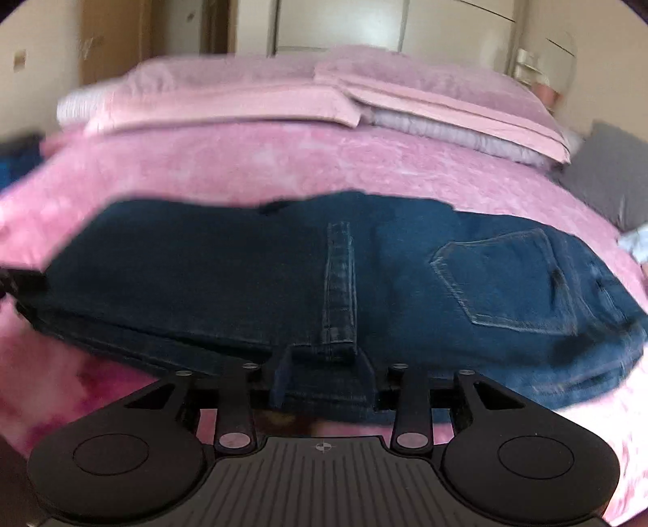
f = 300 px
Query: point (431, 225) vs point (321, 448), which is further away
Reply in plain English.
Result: Depth comparison of point (431, 225) and point (321, 448): the farther is point (431, 225).
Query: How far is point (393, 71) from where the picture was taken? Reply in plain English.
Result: Measured from the camera, point (393, 71) is 62.5 centimeters away.
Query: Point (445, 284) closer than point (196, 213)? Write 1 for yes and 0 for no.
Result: 1
